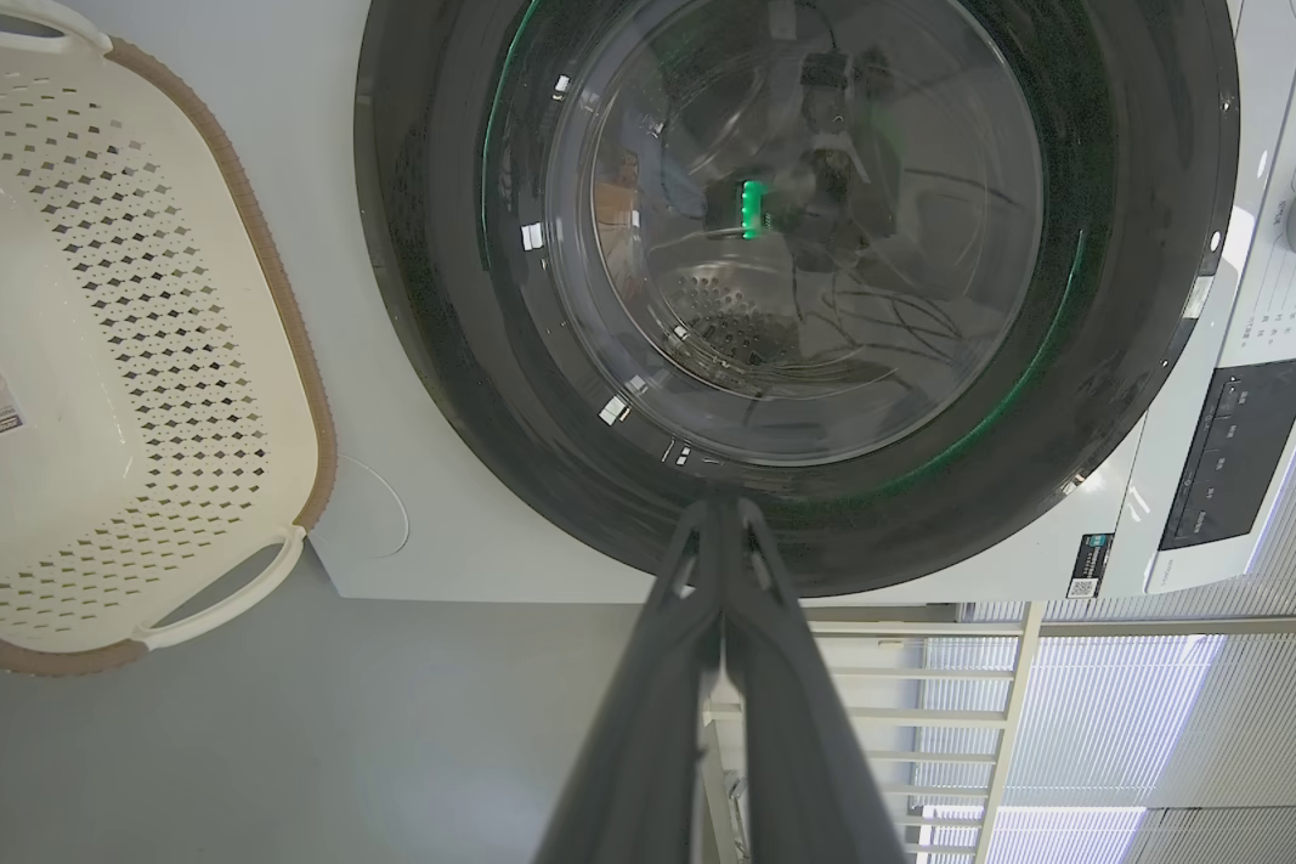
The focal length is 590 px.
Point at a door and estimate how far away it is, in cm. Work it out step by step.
Location: (1152, 355)
Endpoints: (381, 292), (1204, 292)
Size in the image = 1204 - 381 = 823 px
Physical size ≈ 44.0 cm
Depth = focal length · physical size / size in the image = 590 · 44.0 / 823 = 31.5 cm
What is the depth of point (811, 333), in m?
0.373
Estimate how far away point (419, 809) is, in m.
0.650
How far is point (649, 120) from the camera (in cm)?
33.2
